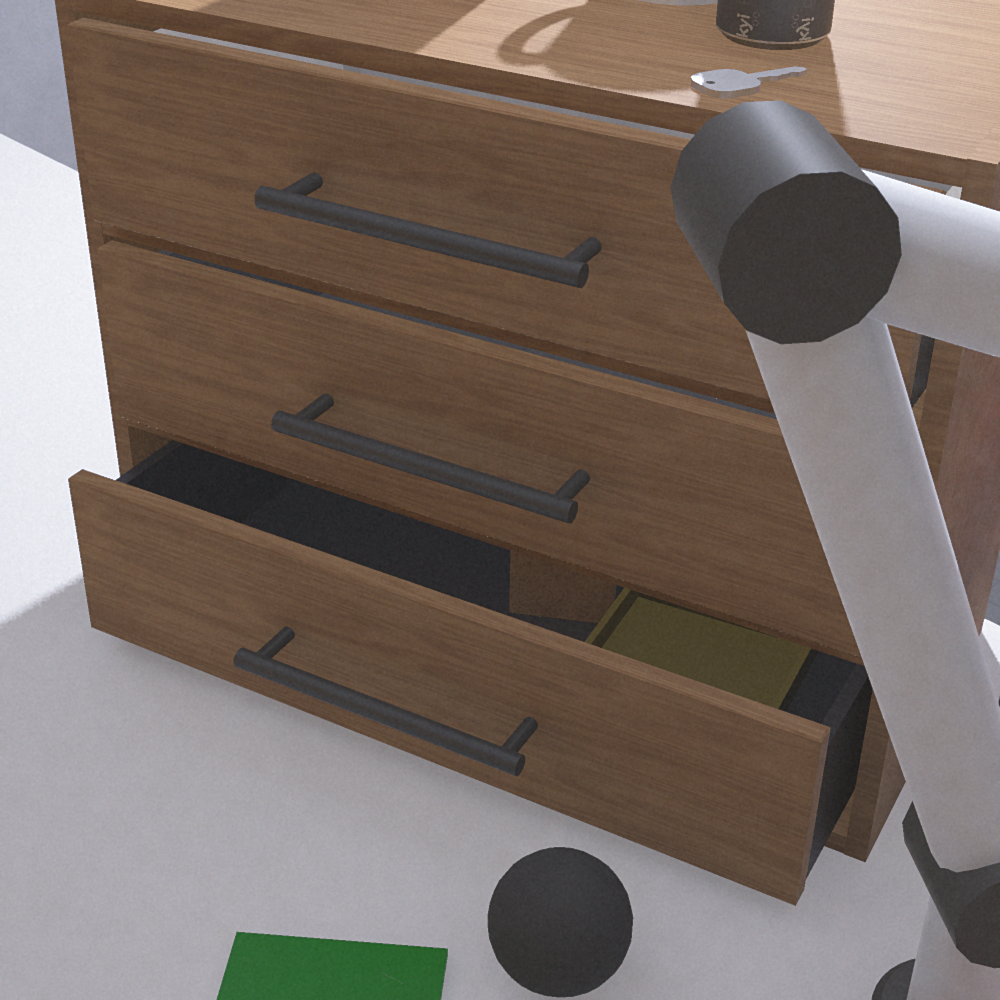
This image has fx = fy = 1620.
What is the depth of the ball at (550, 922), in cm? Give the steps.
True size ≈ 6.5 cm
Opposite edges: (488, 922), (632, 922)
Size in pixels = 632 - 488 = 144 px
Depth = focal length × true size / size in pixels = 1620 × 6.5 / 144 = 73.1 cm
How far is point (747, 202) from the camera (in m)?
0.446
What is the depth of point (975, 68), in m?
0.715
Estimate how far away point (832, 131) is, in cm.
64.7
